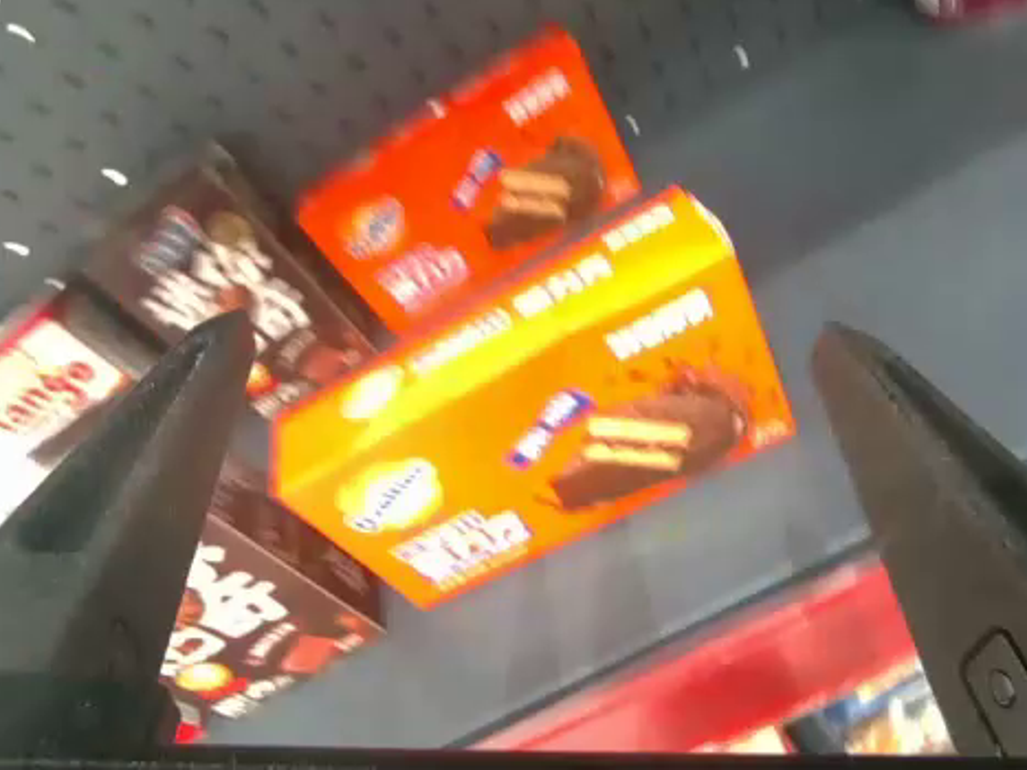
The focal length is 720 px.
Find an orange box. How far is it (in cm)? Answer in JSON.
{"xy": [542, 416], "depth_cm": 25.0}
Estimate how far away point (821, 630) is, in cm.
24.4
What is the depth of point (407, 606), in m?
0.32
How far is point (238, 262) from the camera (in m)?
0.39
